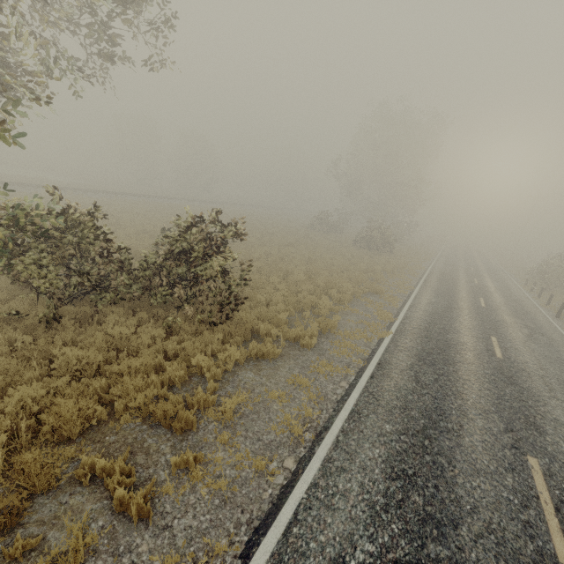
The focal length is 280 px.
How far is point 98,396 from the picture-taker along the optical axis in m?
5.98

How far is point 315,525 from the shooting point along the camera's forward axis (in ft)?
13.4

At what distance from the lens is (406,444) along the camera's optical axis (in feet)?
18.8

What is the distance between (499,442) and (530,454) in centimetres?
57

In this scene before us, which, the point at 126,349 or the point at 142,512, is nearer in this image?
the point at 142,512

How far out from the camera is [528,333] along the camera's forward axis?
43.8 ft

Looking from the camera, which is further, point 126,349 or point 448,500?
point 126,349

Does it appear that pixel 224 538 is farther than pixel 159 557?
Yes

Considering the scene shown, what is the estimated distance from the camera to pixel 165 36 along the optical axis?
9922mm

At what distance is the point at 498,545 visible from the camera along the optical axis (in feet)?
13.6

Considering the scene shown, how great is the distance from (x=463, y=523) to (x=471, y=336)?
9.07 metres

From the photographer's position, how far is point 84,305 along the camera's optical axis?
9.11 m

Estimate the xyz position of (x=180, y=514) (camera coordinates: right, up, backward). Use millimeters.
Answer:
(-1471, -3355, -4074)

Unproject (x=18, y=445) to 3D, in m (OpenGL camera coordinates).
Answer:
(-4.38, -2.72, -4.68)

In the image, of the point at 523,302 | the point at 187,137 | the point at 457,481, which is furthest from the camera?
the point at 187,137

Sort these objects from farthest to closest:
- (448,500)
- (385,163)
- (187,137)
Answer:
(187,137), (385,163), (448,500)

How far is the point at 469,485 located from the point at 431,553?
66.7 inches

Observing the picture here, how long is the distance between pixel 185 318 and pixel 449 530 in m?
8.10

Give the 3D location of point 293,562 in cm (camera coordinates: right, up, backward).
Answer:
(14, -360, -362)
